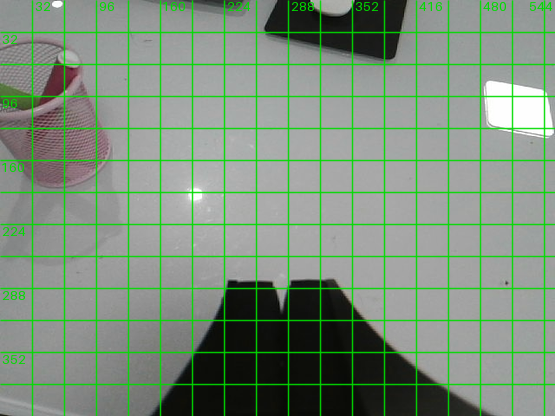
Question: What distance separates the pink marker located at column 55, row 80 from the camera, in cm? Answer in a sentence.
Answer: The depth of the pink marker located at column 55, row 80 is 33.0cm.

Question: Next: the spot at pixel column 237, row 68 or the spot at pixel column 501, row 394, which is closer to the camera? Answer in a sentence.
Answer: Of the spot at pixel column 237, row 68 and the spot at pixel column 501, row 394, nearest the camera position is the spot at pixel column 501, row 394.

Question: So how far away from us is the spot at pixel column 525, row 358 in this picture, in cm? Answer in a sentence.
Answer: Along the camera's viewing axis, the spot at pixel column 525, row 358 is 33.4cm out.

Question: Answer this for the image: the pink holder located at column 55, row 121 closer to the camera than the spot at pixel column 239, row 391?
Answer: No.

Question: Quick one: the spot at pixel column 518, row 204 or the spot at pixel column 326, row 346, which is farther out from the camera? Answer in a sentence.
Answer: Of the spot at pixel column 326, row 346 and the spot at pixel column 518, row 204, the one sitting further away is the spot at pixel column 518, row 204.

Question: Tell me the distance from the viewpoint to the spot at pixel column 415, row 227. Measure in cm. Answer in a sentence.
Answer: The spot at pixel column 415, row 227 lies at roughly 39.2cm from the camera.

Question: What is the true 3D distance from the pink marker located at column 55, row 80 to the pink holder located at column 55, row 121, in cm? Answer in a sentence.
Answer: A straight line from the pink marker located at column 55, row 80 to the pink holder located at column 55, row 121 would be 3.2cm long.

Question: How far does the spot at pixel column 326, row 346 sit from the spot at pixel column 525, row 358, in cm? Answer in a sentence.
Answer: A straight line from the spot at pixel column 525, row 358 to the spot at pixel column 326, row 346 would be 32.1cm long.

